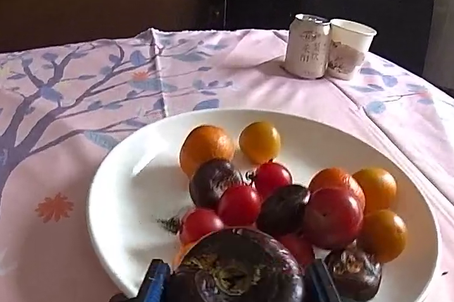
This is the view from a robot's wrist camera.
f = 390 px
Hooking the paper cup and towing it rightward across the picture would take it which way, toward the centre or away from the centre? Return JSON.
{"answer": "away from the centre"}
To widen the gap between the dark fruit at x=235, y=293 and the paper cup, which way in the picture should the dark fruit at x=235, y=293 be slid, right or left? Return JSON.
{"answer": "left"}
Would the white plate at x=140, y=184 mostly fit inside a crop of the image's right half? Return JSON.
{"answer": "no"}
